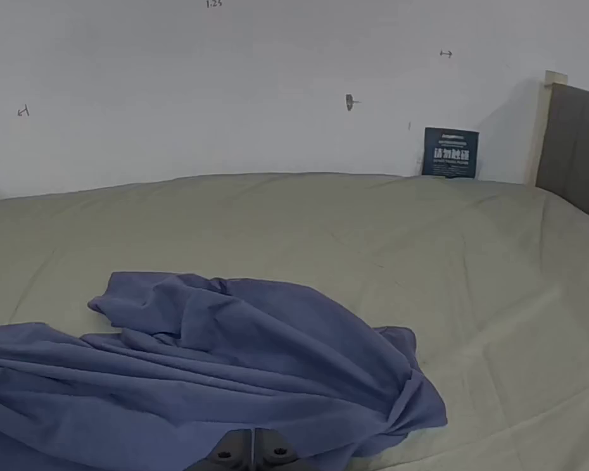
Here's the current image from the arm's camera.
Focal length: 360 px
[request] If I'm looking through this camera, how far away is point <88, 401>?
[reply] 0.270 m.
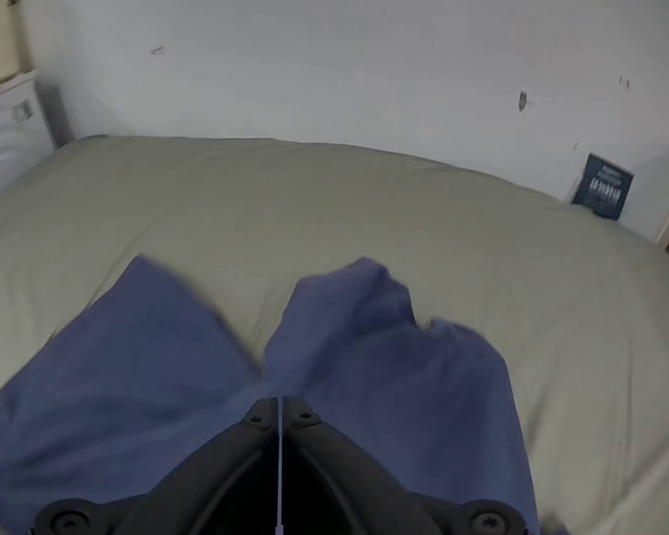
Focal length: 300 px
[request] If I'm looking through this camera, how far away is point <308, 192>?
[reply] 0.496 m.
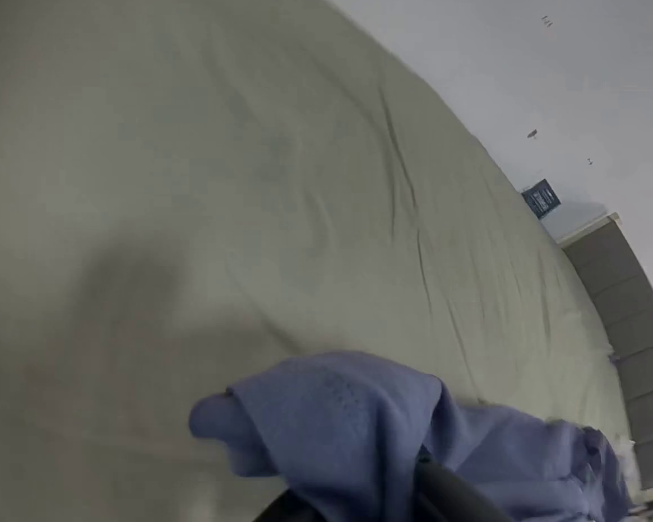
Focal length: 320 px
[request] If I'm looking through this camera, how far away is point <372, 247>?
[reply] 0.278 m.
